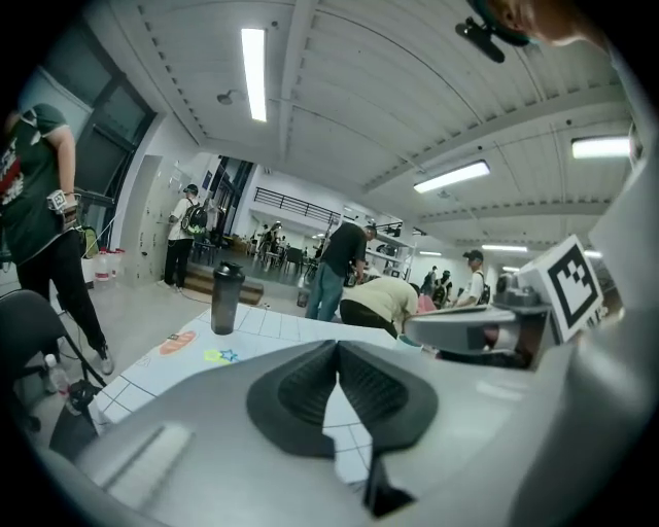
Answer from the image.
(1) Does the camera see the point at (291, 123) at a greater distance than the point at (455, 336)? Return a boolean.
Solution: true
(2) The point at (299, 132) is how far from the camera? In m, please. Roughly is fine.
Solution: approximately 2.0 meters
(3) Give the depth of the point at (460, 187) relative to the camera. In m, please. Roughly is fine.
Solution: approximately 2.2 meters
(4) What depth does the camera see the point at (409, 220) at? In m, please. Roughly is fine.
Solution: approximately 3.9 meters
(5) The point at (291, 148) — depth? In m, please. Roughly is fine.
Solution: approximately 2.4 meters
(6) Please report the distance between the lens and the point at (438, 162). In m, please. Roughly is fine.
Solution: approximately 1.7 meters
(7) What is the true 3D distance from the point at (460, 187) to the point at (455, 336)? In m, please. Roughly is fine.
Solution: approximately 3.3 meters
